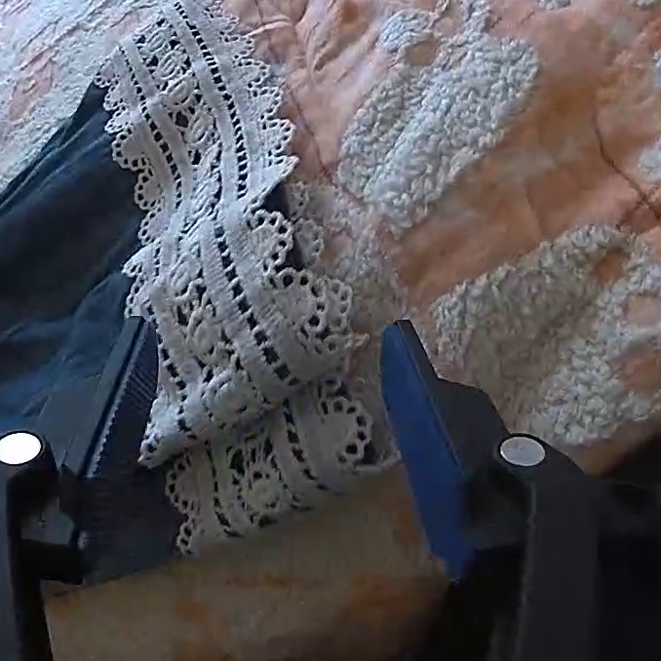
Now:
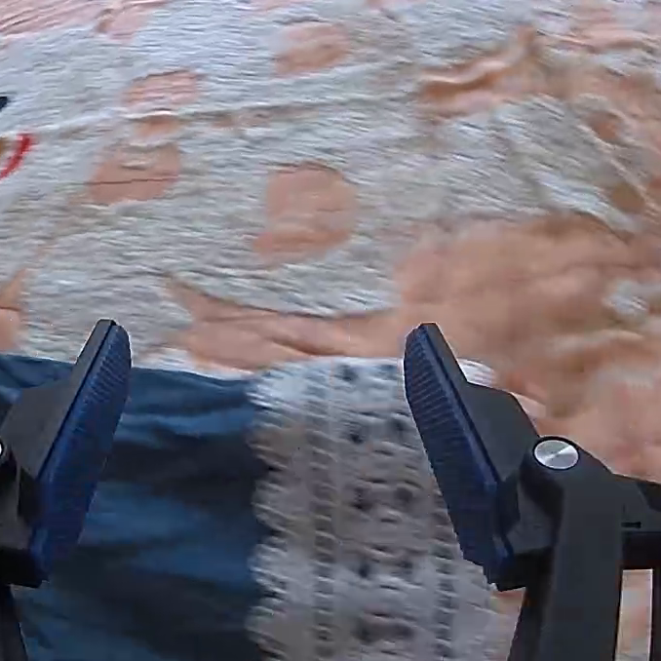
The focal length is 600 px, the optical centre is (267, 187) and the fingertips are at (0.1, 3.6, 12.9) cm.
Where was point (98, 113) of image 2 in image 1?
[5, 79]
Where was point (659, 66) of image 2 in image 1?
out of view
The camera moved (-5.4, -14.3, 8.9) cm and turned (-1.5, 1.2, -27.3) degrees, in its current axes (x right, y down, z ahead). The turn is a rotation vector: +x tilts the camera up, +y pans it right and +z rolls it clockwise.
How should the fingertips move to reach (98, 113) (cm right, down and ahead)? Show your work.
In image 1: (5, 79)
Lens distortion: too large to triangulate
Depth by eye: about 35.2 cm
Right of the camera: about -10.2 cm
Down from the camera: about -4.5 cm
From the fingertips = (right, down, depth) - fingertips = (-10.2, -4.5, 35.2) - (0.1, 3.6, 12.9) = (-10.3, -8.1, 22.3) cm
Between the fingers? no
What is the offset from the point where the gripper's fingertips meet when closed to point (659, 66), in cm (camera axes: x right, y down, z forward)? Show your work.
In image 1: out of view, so can't triangulate
Depth by eye: about 25.0 cm
Right of the camera: about 19.7 cm
Down from the camera: about -6.0 cm
From the fingertips = (right, down, depth) - fingertips = (19.7, -6.0, 25.0) - (0.1, 3.6, 12.9) = (19.6, -9.6, 12.1) cm
Between the fingers? no
